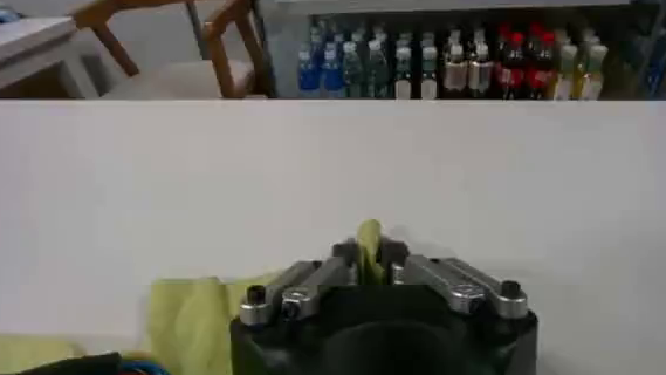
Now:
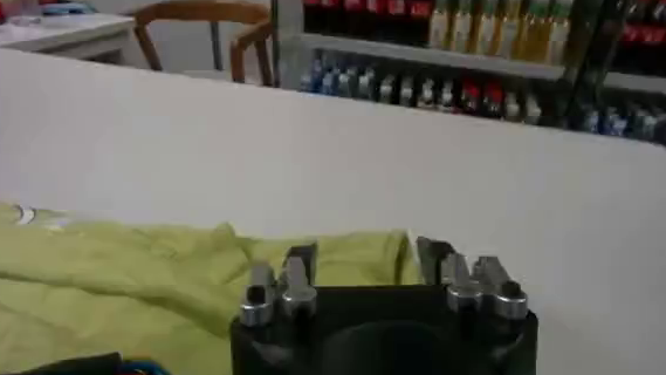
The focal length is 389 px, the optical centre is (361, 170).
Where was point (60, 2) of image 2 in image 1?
out of view
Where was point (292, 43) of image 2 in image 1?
[279, 14]
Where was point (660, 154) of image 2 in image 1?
out of view
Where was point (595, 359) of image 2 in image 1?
out of view
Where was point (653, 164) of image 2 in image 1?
out of view
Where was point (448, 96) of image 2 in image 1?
[483, 48]
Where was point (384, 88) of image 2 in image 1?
[401, 51]
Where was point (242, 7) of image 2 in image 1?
out of view
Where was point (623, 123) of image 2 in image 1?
out of view
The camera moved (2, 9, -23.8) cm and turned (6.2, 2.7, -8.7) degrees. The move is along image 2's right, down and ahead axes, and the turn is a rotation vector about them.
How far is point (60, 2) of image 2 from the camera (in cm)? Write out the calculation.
In image 1: out of view, so can't triangulate
Estimated depth ≈ 106.0 cm
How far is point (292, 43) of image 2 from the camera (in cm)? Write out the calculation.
In image 1: (279, 14)
Lens distortion: small
Without the rotation = (279, 14) rotated by (-6.2, -2.7, 8.7) degrees = (284, 48)
Disparity in x = 284 - 292 = -8 px, too small to triangulate
Estimated depth ≈ 132.8 cm
